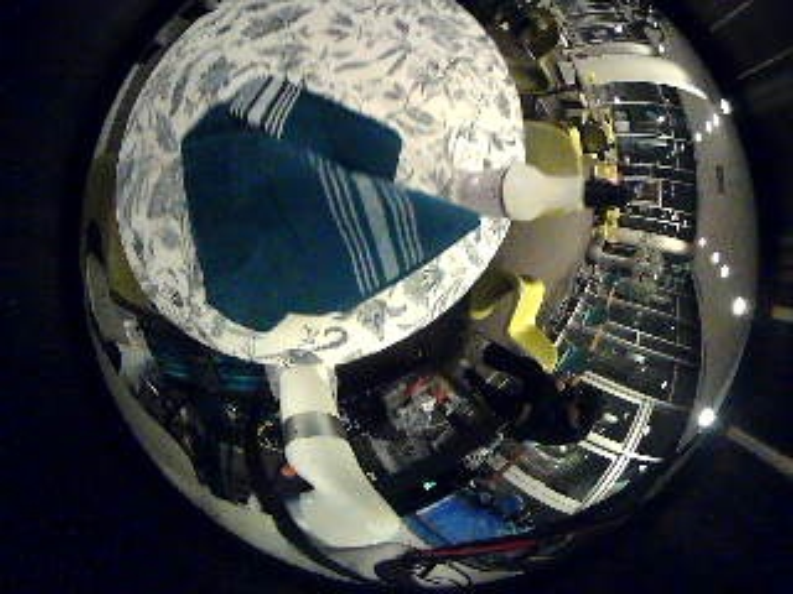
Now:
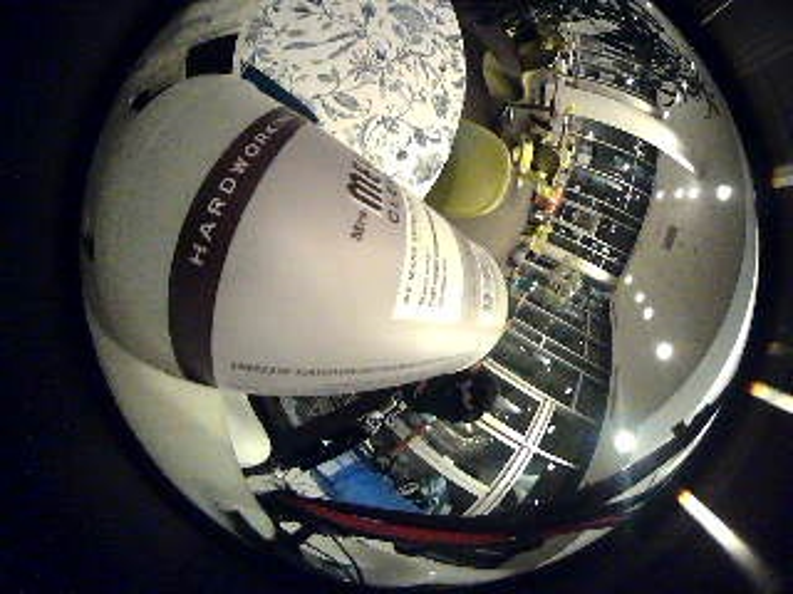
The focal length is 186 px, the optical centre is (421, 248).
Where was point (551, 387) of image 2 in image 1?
[648, 385]
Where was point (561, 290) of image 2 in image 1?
[645, 277]
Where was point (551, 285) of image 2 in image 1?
[635, 274]
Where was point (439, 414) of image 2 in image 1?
[540, 439]
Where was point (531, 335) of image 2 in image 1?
[625, 334]
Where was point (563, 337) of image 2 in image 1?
[655, 328]
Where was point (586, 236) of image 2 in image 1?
[652, 208]
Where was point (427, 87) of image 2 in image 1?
[486, 90]
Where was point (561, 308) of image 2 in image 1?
[648, 295]
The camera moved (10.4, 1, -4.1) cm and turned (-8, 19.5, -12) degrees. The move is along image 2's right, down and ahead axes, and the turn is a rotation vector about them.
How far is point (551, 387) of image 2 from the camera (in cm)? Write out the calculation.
In image 1: (648, 385)
Lens distortion: too large to triangulate
Depth by eye ≈ 281.4 cm
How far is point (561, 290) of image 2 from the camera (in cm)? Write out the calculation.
In image 1: (645, 277)
Lens distortion: too large to triangulate
Depth by eye ≈ 348.5 cm
